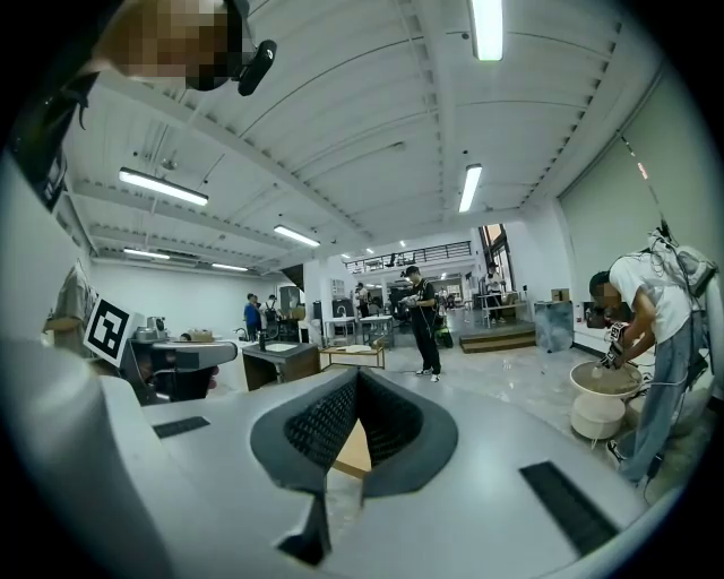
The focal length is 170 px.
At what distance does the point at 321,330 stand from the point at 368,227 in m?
2.966

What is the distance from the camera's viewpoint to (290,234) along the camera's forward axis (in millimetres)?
2916

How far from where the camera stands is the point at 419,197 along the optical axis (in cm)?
263.7

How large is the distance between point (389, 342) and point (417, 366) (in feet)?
4.600

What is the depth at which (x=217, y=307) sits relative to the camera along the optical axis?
4.520 meters

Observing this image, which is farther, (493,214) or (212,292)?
(212,292)

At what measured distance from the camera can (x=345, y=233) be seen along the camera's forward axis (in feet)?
12.651

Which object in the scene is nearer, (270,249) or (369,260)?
(270,249)

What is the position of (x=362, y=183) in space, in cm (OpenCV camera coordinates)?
(0.8, -147.1, 224.4)

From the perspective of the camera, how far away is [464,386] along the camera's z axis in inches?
68.10

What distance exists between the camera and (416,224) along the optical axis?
3679 mm

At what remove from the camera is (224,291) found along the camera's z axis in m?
4.743

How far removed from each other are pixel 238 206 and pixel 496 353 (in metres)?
5.033

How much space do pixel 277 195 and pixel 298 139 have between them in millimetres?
1049

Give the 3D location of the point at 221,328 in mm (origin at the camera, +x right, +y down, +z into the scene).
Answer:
(-4509, 1359, 4494)

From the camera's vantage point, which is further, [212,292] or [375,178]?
[212,292]

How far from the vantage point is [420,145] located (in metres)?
1.579
